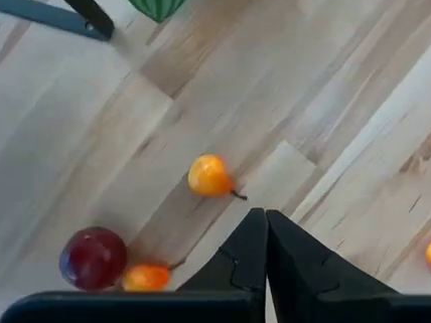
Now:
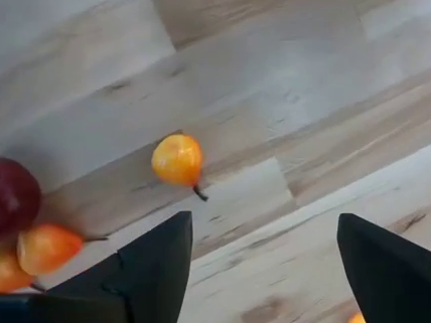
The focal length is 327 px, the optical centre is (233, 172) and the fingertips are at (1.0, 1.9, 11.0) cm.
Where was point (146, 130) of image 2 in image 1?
[176, 166]
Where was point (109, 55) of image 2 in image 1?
[130, 127]
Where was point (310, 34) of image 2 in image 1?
[264, 38]
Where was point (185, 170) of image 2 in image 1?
[217, 180]
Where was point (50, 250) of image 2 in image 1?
[146, 283]
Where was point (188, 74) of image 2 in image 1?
[190, 113]
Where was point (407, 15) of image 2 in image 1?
out of view
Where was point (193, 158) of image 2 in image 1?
[218, 168]
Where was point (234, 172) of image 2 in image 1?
[258, 166]
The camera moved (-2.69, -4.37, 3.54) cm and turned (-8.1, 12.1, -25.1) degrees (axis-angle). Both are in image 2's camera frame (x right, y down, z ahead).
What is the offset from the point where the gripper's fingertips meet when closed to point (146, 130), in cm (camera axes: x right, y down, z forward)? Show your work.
Match in image 1: (176, 166)
Lens distortion: small
Corrected for the turn = (176, 166) rotated by (8.1, -12.1, 25.1) degrees = (121, 77)
Parallax in y = 77 - 130 = -53 px
Pixels from centre = 77 - 172 = -95 px
Depth = (focal length · move down - pixels from centre · move ahead) / parallax = (327 · (-4.37) - (-95) · 3.54) / (-53) = (-1428.99 - (-336.3)) / (-53) = -1092.69 / (-53) = 20.6 cm
Right of the camera = (x - centre x) · depth / focal length = (146 - 233) · 20.6 / 327 = -5.5 cm
Down from the camera = (y - centre y) · depth / focal length = (130 - 172) · 20.6 / 327 = -2.6 cm
From the fingertips = (right, down, depth) - fingertips = (-5.5, -2.6, 20.6) - (1.0, 1.9, 11.0) = (-6.5, -4.5, 9.6) cm
Would the fingertips close on that exact spot? no
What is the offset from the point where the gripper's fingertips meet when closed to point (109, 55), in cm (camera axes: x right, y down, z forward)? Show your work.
Match in image 1: (130, 127)
Lens distortion: small
Corrected for the turn = (130, 127) rotated by (8.1, -12.1, 25.1) degrees = (88, 12)
Parallax in y = 12 - 55 = -43 px
Pixels from centre = 12 - 172 = -160 px
Depth = (focal length · move down - pixels from centre · move ahead) / parallax = (327 · (-4.37) - (-160) · 3.54) / (-43) = (-1428.99 - (-566.4)) / (-43) = -862.59 / (-43) = 20.1 cm
Right of the camera = (x - centre x) · depth / focal length = (109 - 233) · 20.1 / 327 = -7.6 cm
Down from the camera = (y - centre y) · depth / focal length = (55 - 172) · 20.1 / 327 = -7.2 cm
From the fingertips = (right, down, depth) - fingertips = (-7.6, -7.2, 20.1) - (1.0, 1.9, 11.0) = (-8.6, -9.1, 9.1) cm
Would the fingertips close on that exact spot? no
